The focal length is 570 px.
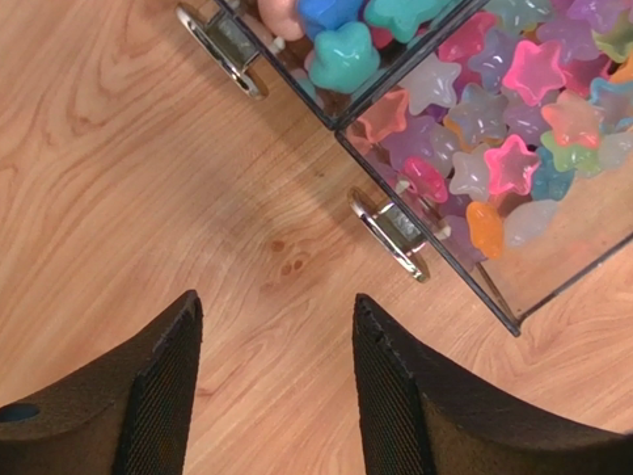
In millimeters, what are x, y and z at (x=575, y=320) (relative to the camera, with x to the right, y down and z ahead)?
(104, 34, 235)

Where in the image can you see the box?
(499,305)

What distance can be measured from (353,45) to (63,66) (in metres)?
0.118

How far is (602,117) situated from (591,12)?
34mm

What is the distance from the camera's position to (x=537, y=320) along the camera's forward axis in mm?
236

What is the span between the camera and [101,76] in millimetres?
215

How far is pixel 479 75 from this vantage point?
7.64 inches

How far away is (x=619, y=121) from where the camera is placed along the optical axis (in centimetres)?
19.7

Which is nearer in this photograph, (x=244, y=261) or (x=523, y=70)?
(x=523, y=70)

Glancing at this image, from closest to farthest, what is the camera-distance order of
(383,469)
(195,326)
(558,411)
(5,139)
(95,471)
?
1. (95,471)
2. (383,469)
3. (195,326)
4. (5,139)
5. (558,411)

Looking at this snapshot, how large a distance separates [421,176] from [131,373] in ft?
0.465

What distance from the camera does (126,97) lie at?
8.55 inches

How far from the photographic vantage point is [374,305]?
0.135 meters

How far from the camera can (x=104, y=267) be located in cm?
23.8

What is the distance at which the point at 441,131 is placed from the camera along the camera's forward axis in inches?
7.89

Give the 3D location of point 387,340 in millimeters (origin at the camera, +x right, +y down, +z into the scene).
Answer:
(13, 19, 107)

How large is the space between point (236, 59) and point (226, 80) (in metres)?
0.046

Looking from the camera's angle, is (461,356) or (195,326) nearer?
(195,326)
